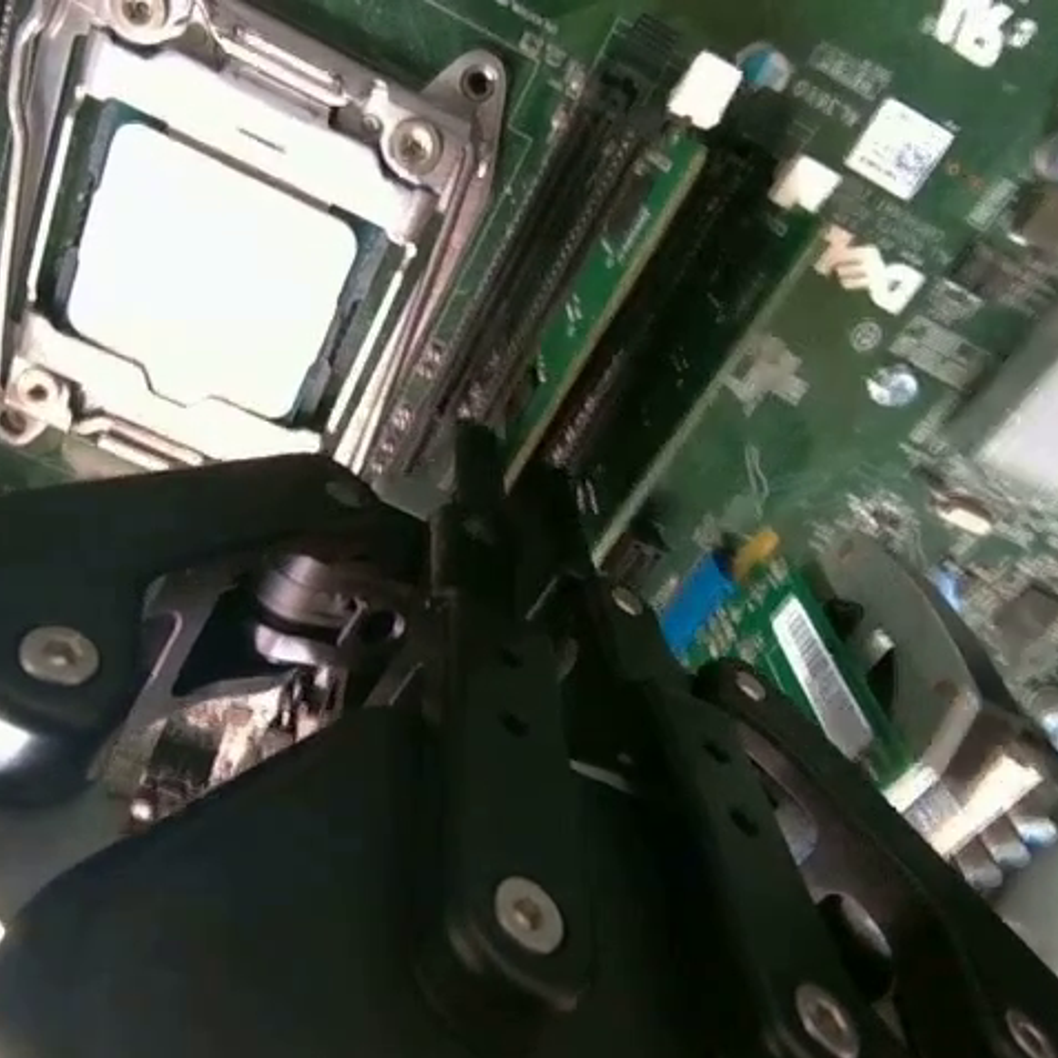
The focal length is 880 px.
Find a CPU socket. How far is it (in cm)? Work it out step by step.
Position in the image: (240, 222)
Edges: (6, 205), (453, 277)
Apparent span = sqrt((453 - 6)^2 + (277 - 205)^2) = 453 px
True span: about 7.8 cm
Distance = focal length * true span / apparent span = 880 * 7.8 / 453 = 15.2 cm
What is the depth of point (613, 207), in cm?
14.8
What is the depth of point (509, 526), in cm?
12.9
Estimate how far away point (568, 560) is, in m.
0.13
